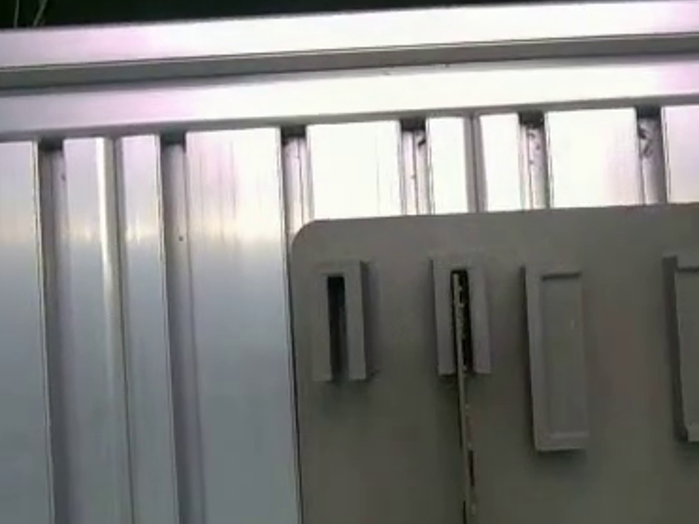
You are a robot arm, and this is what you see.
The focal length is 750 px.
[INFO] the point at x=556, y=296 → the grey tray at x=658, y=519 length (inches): 3.1
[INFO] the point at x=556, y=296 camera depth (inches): 8.9
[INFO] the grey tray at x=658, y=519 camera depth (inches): 8.9
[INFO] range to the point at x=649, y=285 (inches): 9.1
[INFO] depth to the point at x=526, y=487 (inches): 9.1
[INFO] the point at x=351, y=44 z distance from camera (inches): 9.9
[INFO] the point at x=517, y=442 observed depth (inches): 9.1
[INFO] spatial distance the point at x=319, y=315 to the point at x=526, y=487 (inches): 3.4
